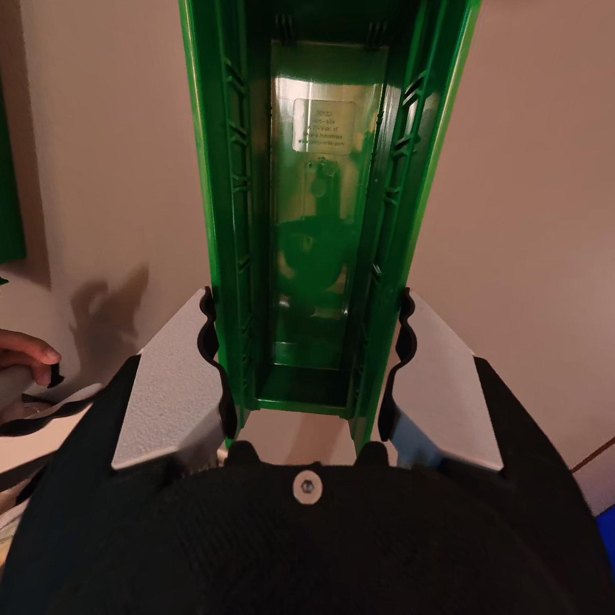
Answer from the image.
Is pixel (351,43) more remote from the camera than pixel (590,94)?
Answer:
no
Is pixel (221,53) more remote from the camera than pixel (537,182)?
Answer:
no
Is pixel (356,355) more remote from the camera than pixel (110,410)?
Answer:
yes
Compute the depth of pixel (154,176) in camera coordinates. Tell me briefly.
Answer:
The depth is 23.5 cm.
